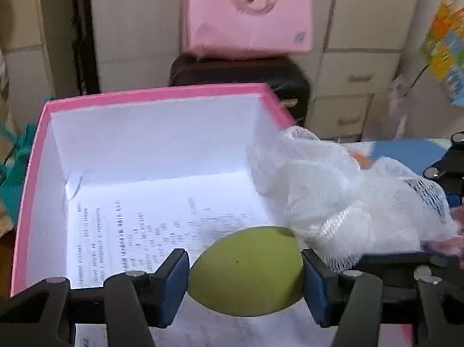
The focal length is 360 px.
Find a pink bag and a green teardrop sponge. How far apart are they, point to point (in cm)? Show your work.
Pink bag: pixel (245, 5), depth ≈ 81.0 cm
Green teardrop sponge: pixel (248, 274), depth ≈ 14.4 cm
Offset in the image plane ≈ 44.5 cm
Depth offset = 81.0 - 14.4 = 66.6 cm
Total distance = √(offset in the image plane² + depth offset²) = √(44.5² + 66.6²) = 80.1 cm
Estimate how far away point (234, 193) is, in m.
0.373
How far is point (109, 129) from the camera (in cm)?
31.6
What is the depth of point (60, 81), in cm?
104.9
